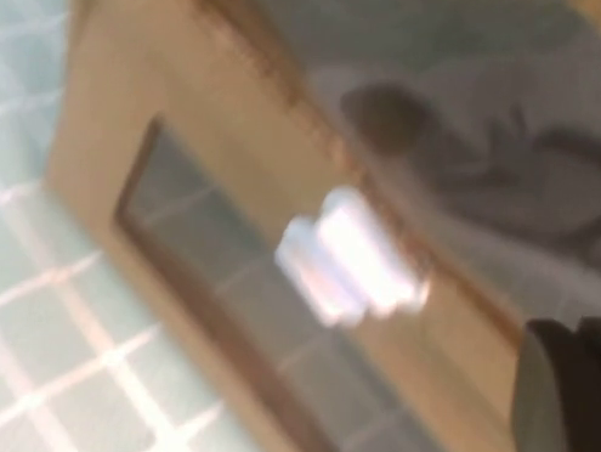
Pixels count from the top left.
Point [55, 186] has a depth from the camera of 36 cm.
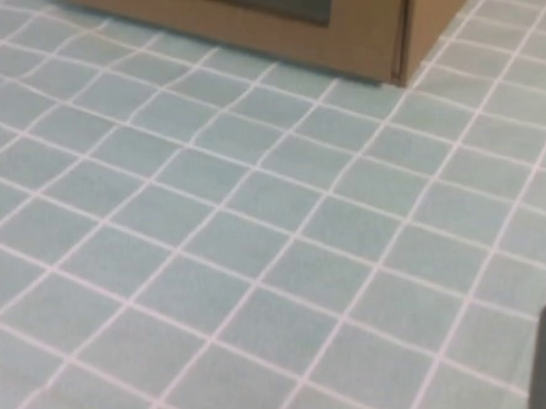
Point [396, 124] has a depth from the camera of 46 cm.
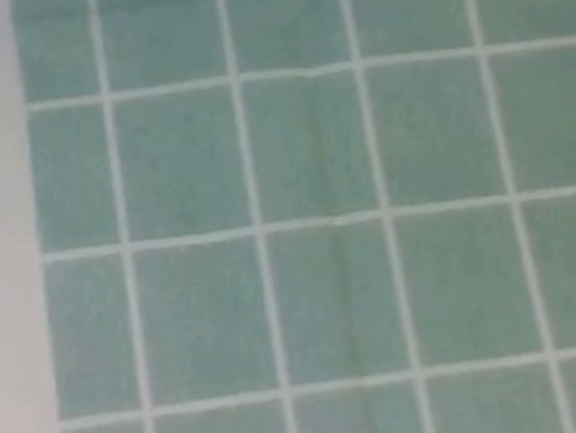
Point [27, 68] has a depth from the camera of 38 cm.
